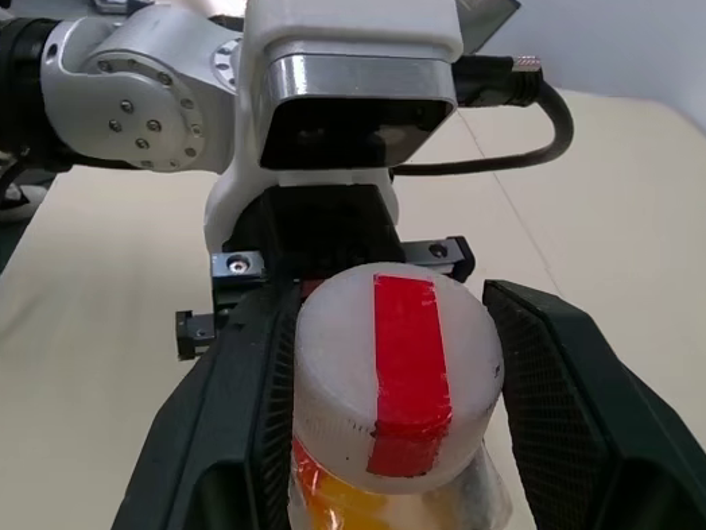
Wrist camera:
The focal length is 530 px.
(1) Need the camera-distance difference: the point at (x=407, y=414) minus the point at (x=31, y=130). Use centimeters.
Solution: -13.0
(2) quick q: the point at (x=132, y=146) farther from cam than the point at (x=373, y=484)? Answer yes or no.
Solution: yes
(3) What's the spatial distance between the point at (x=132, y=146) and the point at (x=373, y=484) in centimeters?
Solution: 16.7
